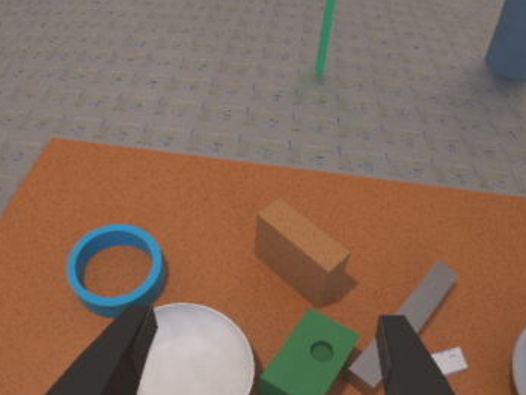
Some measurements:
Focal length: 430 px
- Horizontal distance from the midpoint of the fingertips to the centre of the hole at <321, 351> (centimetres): 9.1
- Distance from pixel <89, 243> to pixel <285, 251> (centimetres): 19.1
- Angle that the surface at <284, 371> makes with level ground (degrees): 0
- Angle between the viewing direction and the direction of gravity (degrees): 43
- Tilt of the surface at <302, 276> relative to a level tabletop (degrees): 90
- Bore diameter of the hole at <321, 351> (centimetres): 1.8
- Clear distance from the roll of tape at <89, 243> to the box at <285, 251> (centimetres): 9.0
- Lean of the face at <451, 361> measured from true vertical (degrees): 90
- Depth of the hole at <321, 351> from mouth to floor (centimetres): 0.9
